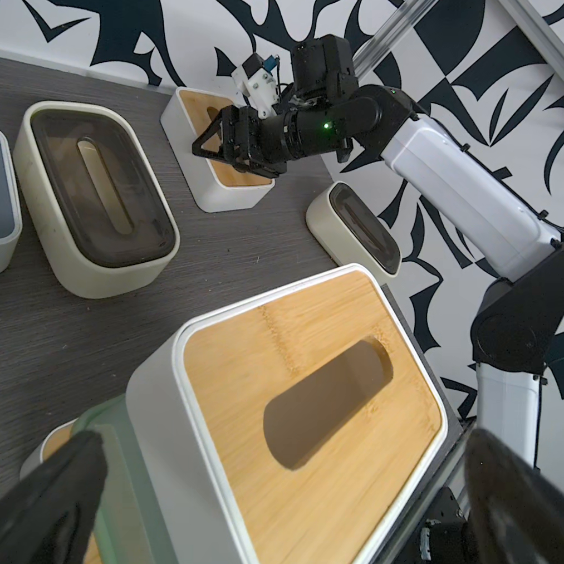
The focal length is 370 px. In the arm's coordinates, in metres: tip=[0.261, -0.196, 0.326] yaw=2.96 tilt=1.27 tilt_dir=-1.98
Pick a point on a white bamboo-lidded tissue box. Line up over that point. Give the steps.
White bamboo-lidded tissue box: at (309, 396)
Where the gripper would land: (28, 548)
Offset right in the image ≈ 0.068 m
Offset up in the image ≈ 0.048 m
Image right, in the arm's axes = (cos(yaw), sin(yaw)) = (cos(2.96), sin(2.96)) = (-0.984, 0.181)
Image up, in the arm's axes = (-sin(yaw), cos(yaw)) = (-0.181, -0.984)
Move = offset right * image right + offset up * image up = 0.068 * (-0.984, 0.181) + 0.048 * (-0.181, -0.984) = (-0.076, -0.035) m
Goal = tip + move = (0.261, -0.196) + (-0.076, -0.035) = (0.185, -0.231) m
Length of the move = sqrt((-0.076)^2 + (-0.035)^2) = 0.084 m
Lined up before moving (within 0.02 m)? 0.084 >= 0.02, so no
